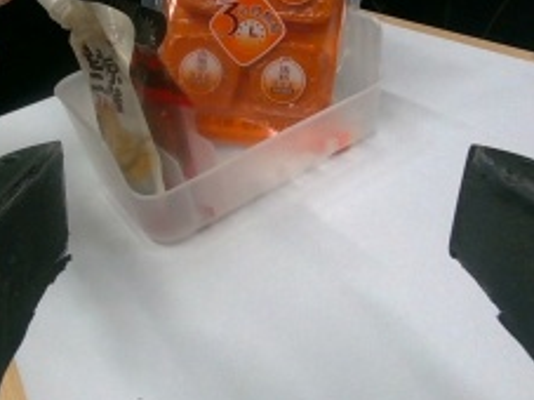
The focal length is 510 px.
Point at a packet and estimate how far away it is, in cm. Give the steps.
Location: (99, 27)
Edge pixels: (81, 1), (164, 181)
Apparent size = sqrt((164 - 81)^2 + (181 - 1)^2) = 198 px
Physical size ≈ 12.7 cm
Distance = focal length * physical size / apparent size = 510 * 12.7 / 198 = 32.7 cm
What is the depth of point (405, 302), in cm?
28.6
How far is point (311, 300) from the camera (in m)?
0.30
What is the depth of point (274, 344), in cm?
27.9
